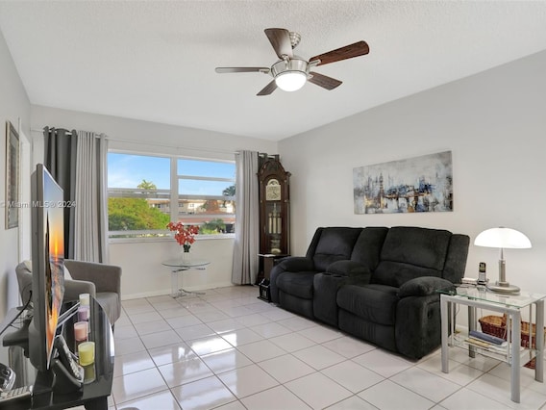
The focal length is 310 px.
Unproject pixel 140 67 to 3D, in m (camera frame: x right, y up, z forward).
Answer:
(-1.22, 1.26, 2.82)

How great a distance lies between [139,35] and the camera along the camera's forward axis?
90.9 inches

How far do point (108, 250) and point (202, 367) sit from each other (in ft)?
7.75

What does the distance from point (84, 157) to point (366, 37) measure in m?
3.54

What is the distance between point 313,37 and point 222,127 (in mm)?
2695

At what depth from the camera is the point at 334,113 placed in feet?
14.0

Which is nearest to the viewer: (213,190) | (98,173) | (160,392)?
(160,392)

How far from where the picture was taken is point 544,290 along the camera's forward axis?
108 inches

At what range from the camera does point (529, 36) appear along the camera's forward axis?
250cm

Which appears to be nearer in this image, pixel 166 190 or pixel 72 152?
pixel 72 152

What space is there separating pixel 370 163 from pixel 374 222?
2.57 ft

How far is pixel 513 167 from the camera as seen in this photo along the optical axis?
2.90 m

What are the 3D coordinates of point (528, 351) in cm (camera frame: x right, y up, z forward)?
(183, -105, 230)

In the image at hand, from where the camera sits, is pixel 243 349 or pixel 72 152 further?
pixel 72 152

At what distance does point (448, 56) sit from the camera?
278 cm

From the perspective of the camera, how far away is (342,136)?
4.53 m

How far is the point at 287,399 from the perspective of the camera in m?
2.04

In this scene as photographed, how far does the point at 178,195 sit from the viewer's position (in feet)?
15.8

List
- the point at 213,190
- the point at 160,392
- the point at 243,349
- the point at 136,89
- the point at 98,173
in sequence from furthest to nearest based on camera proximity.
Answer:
1. the point at 213,190
2. the point at 98,173
3. the point at 136,89
4. the point at 243,349
5. the point at 160,392

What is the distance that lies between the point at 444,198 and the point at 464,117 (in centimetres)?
84

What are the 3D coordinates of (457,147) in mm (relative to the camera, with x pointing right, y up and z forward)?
(1899, 591, 3292)

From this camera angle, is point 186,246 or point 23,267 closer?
point 23,267

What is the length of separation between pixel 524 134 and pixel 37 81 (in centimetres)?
466
